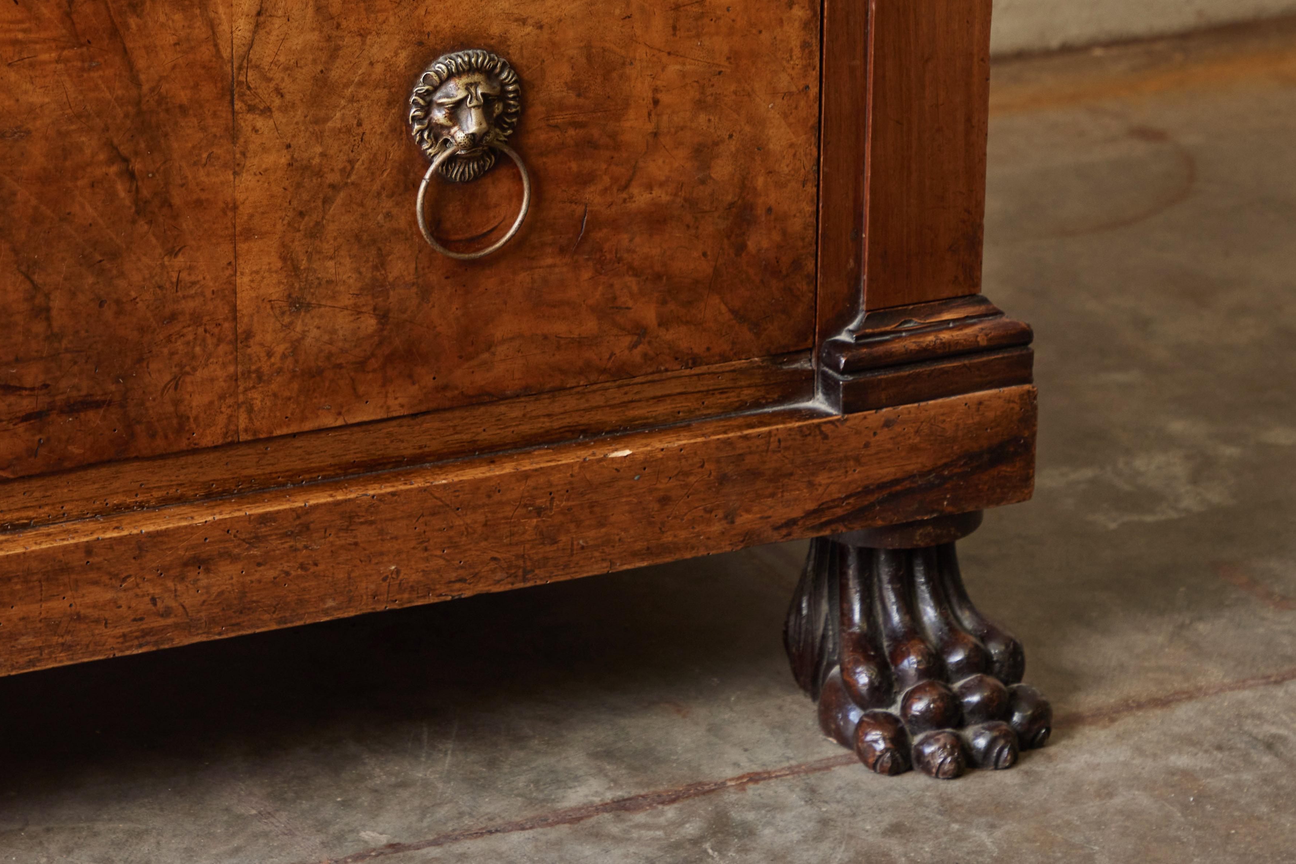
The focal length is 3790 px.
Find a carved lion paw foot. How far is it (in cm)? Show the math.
Location: (908, 663)
Edge pixels: (804, 572), (1019, 757)
Size in the image = sqrt((1019 - 804)^2 + (757 - 572)^2) = 284 px
True size ≈ 13.2 cm
Distance from the camera = focal length * true size / size in the image = 3790 * 13.2 / 284 = 176.2 cm
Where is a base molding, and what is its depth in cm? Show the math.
Location: (923, 354)
Edge pixels: (817, 374), (1031, 336)
Size in the image = sqrt((1031 - 817)^2 + (374 - 336)^2) = 217 px
True size ≈ 9.8 cm
Distance from the camera = focal length * true size / size in the image = 3790 * 9.8 / 217 = 171.2 cm
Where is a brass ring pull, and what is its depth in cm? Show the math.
Location: (466, 130)
Edge pixels: (466, 50), (466, 258)
Size in the image = 258 - 50 = 208 px
True size ≈ 8.8 cm
Distance from the camera = focal length * true size / size in the image = 3790 * 8.8 / 208 = 160.3 cm
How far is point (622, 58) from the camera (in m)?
1.637
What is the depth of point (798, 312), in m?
1.697
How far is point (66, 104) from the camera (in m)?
1.563
